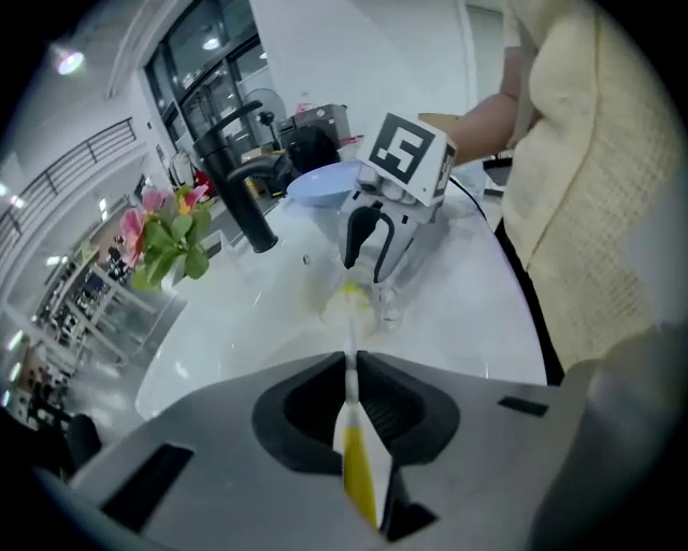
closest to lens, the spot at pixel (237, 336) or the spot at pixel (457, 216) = spot at pixel (237, 336)
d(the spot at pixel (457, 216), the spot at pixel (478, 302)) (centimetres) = 14.8
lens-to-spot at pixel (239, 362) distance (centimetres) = 14.2
